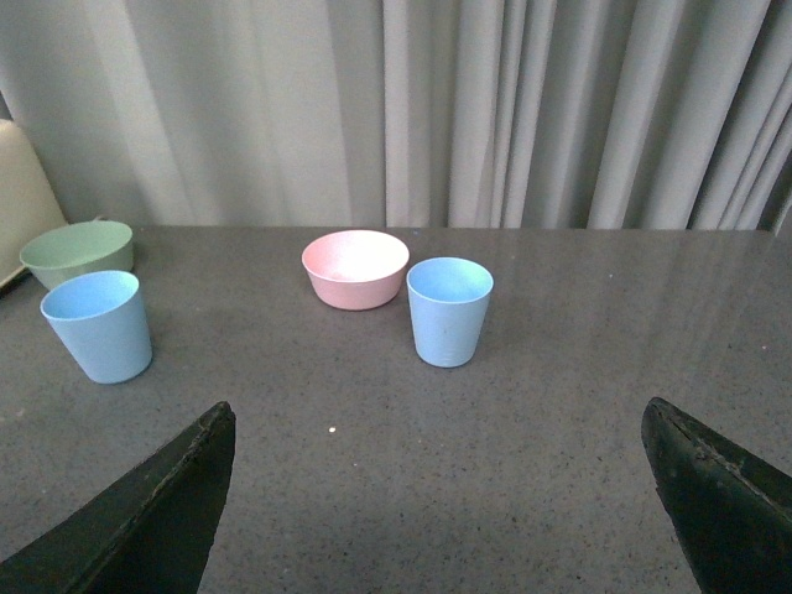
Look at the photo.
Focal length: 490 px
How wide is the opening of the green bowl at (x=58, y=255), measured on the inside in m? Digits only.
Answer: 0.114
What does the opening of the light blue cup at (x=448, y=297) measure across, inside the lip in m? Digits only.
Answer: 0.072
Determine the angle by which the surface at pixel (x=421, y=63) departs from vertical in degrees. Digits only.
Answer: 3
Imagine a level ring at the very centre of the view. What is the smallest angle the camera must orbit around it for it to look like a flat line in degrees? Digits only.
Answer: 32
